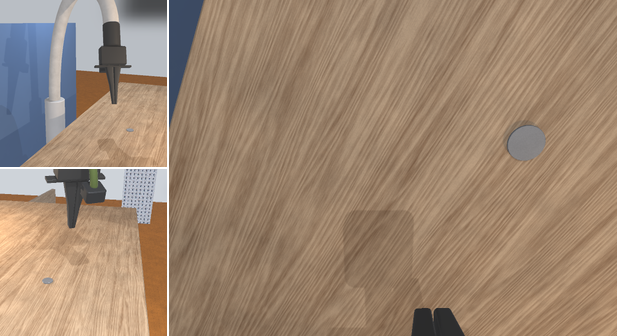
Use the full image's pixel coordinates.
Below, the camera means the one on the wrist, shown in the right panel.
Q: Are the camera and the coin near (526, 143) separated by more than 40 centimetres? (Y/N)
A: N.
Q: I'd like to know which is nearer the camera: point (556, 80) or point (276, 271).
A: Point (556, 80).
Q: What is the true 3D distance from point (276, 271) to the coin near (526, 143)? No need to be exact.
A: 21 centimetres.
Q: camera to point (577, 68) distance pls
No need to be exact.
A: 17 centimetres.
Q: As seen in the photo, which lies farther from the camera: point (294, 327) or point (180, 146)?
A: Point (294, 327).
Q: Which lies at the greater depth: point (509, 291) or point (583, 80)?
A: Point (509, 291).
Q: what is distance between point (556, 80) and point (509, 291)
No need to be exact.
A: 17 centimetres.
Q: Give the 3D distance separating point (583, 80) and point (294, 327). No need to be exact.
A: 30 centimetres.
